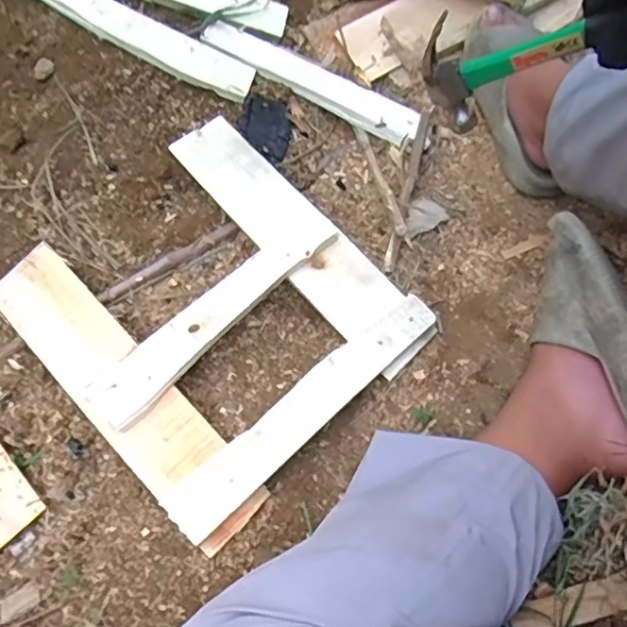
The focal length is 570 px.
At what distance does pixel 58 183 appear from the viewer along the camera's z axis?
696mm

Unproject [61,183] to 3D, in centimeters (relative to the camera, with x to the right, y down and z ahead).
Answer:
(-31.1, -16.0, 69.9)

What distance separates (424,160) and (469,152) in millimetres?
69

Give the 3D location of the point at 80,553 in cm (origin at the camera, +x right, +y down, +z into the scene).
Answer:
(-24.3, 25.1, 58.9)

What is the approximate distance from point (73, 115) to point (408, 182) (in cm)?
43.9

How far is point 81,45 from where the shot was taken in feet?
2.432

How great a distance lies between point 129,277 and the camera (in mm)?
694

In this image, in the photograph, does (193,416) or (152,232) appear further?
(152,232)

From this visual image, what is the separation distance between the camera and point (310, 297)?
666mm

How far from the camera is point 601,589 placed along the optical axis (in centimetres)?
50.4

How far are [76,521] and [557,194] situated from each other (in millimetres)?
687

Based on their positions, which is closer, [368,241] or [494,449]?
[494,449]

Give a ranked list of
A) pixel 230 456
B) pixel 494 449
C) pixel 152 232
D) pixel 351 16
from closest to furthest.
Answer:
pixel 494 449, pixel 230 456, pixel 152 232, pixel 351 16

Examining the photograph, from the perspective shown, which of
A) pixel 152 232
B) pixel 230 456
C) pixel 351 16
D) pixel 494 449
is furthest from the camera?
pixel 351 16

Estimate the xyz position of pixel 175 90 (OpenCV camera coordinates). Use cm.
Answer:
(-18.7, -30.1, 76.3)

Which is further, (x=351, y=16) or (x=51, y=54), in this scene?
(x=351, y=16)

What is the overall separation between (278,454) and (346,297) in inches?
7.72

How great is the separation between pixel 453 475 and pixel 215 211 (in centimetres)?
43.7

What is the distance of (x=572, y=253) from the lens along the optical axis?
0.584 meters

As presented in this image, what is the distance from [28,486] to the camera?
1.985ft

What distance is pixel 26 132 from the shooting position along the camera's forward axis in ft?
2.327

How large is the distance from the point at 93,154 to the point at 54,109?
81mm

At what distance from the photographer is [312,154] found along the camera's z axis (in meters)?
0.769
